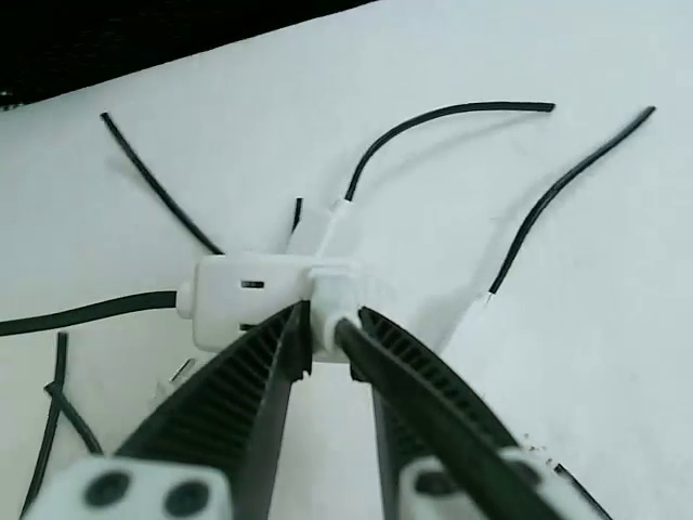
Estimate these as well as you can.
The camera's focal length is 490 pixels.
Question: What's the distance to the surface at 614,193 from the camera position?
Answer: 9.3 inches

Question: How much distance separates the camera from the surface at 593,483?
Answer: 7.7 inches

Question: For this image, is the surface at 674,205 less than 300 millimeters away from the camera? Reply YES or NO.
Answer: YES

